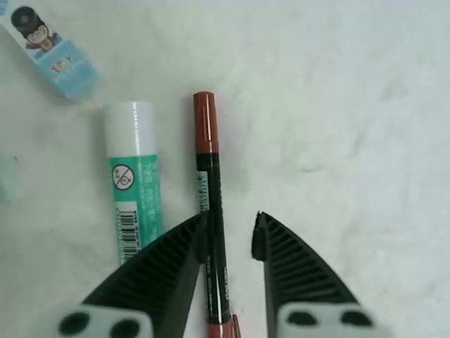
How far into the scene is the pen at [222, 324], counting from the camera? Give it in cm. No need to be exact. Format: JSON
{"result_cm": 15}
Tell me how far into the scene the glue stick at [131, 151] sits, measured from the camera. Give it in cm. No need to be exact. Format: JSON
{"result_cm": 13}
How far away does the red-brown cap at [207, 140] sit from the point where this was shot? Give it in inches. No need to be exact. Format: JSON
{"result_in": 5}
